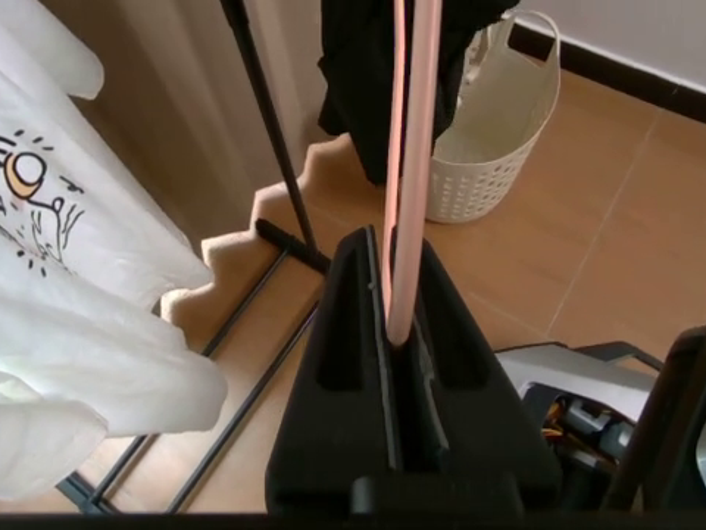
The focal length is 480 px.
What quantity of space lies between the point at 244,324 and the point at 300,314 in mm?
143

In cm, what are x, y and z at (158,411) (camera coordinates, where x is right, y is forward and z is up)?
(-25.4, 61.6, -19.0)

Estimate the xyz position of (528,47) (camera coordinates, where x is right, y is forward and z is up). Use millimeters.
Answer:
(494, 1351, 614)

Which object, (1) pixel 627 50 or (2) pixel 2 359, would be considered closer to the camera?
(2) pixel 2 359

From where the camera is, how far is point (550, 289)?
4.022 ft

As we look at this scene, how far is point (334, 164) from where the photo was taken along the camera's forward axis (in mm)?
1398

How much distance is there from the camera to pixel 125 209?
0.667 metres

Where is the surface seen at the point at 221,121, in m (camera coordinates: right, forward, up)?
(-0.267, 0.960, 0.291)

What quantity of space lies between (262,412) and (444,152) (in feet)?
2.756

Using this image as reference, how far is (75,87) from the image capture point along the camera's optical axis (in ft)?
1.876

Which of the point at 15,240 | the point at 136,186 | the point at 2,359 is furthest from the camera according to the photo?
the point at 136,186

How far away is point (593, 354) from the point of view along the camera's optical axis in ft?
2.966

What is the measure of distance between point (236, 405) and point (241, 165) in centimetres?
56.5

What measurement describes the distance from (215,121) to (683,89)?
49.82 inches

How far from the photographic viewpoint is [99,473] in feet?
3.600

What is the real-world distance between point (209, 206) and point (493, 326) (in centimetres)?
74.2

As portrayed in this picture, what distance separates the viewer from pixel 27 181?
51.8cm

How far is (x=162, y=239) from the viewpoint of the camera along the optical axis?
0.758 m

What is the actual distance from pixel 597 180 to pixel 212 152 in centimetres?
103.7

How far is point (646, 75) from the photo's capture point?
1356 mm

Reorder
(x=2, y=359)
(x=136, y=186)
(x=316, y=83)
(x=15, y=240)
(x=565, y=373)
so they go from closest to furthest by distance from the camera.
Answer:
1. (x=2, y=359)
2. (x=15, y=240)
3. (x=136, y=186)
4. (x=565, y=373)
5. (x=316, y=83)

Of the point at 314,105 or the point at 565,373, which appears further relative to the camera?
the point at 314,105

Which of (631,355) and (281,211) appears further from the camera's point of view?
(281,211)
